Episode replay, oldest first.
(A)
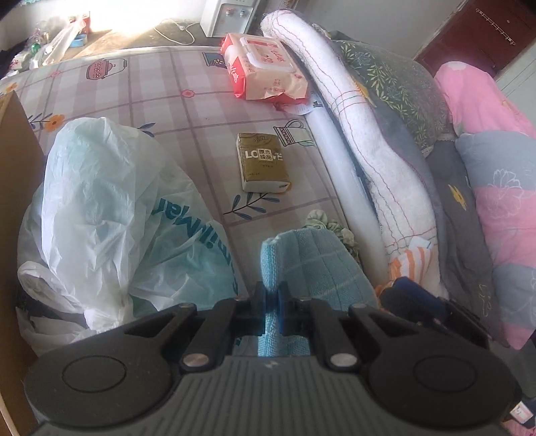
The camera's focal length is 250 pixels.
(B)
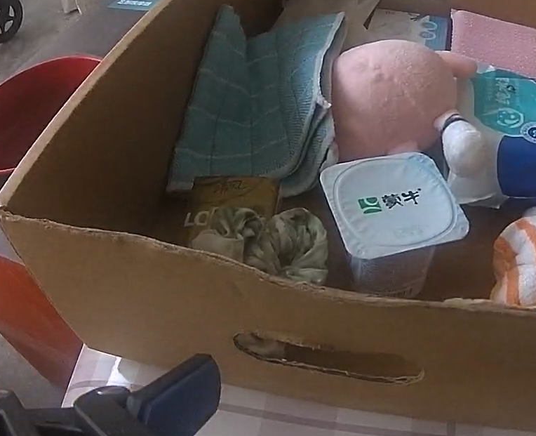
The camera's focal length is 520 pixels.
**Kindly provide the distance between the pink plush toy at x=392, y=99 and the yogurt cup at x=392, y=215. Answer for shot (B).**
0.088 m

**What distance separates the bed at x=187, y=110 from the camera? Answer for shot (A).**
0.309 m

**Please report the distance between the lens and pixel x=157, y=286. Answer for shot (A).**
0.139 m

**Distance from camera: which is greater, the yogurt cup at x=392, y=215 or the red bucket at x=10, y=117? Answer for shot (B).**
The red bucket

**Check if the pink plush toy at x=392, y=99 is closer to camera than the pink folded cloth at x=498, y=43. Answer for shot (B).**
Yes

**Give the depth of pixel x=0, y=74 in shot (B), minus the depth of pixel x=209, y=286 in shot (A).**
1.271 m

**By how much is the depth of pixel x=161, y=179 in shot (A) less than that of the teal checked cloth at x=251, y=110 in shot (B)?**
0.198 m

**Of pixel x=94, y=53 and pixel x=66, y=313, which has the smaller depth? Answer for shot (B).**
Pixel x=66, y=313

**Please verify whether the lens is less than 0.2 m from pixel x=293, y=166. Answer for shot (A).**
No

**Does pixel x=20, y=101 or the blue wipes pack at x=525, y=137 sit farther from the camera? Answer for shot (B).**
Pixel x=20, y=101

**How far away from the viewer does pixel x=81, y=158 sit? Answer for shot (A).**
0.121 m

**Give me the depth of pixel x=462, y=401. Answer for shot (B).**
0.210 m

